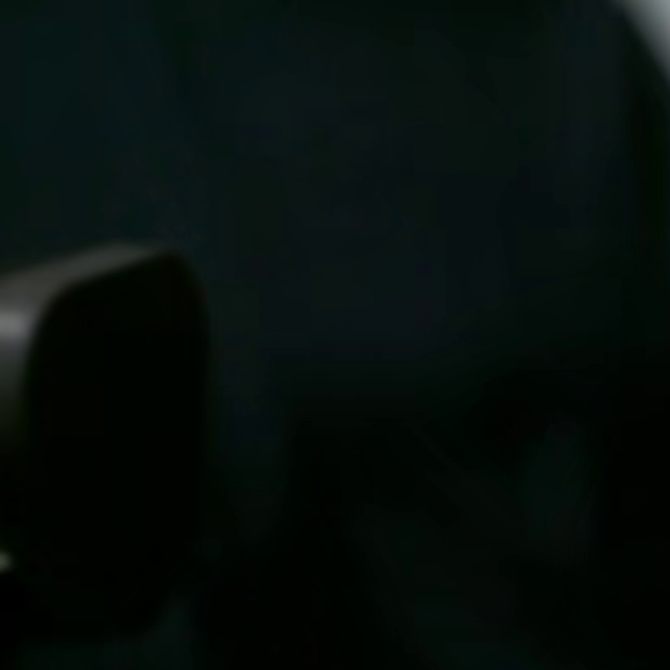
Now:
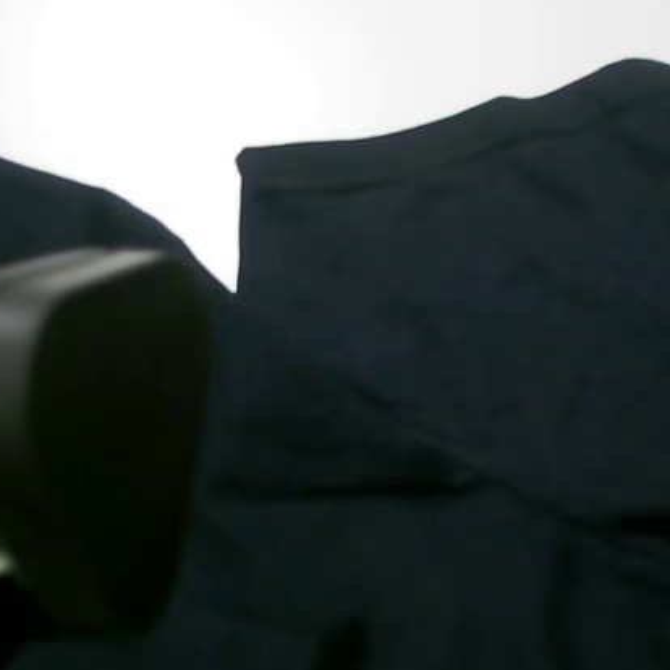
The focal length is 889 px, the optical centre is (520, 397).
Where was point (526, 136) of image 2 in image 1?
out of view
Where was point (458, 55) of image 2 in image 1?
out of view
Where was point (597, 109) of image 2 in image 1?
out of view
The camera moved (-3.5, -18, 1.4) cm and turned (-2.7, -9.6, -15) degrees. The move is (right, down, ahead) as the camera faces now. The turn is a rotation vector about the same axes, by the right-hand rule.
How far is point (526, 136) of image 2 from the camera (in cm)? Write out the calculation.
Match in image 1: out of view, so can't triangulate
Depth ≈ 32.9 cm
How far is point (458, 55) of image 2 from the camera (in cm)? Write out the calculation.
Match in image 1: out of view, so can't triangulate
Depth ≈ 33.7 cm
